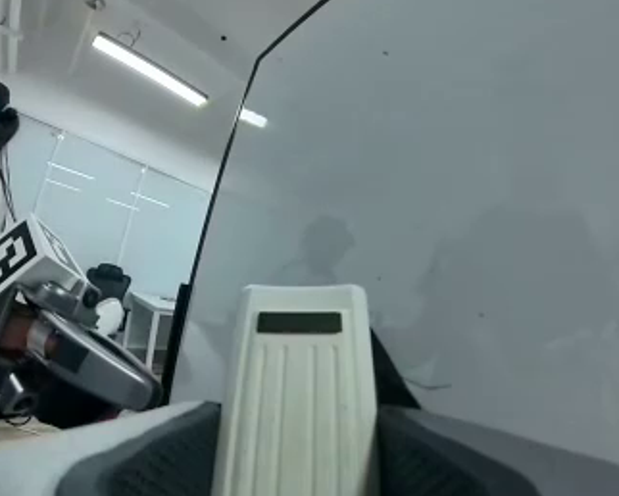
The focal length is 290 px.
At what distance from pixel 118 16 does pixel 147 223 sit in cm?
249.5

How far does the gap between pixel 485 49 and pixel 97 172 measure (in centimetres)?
411.2

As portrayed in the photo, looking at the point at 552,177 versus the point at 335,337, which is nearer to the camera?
the point at 335,337

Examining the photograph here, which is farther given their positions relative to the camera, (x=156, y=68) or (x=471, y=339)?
(x=156, y=68)

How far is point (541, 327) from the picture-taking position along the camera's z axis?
5.29 inches

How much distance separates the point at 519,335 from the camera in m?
0.142

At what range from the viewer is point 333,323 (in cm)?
10.3

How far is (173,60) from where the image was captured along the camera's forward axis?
9.565ft

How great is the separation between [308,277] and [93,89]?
4.247m

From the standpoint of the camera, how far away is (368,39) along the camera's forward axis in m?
0.334

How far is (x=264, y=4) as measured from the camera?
2.330 metres

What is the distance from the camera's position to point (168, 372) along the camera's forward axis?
557 mm

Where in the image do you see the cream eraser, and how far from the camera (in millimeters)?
[293, 387], 92 millimeters

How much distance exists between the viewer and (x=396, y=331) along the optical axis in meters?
0.202

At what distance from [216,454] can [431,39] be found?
363 mm

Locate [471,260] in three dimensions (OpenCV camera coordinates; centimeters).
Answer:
(10.6, 0.7, 17.6)

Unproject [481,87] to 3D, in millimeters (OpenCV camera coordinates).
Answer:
(137, -129, 199)

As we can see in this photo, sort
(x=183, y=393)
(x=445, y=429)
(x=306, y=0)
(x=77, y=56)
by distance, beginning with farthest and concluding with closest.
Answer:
1. (x=77, y=56)
2. (x=306, y=0)
3. (x=183, y=393)
4. (x=445, y=429)
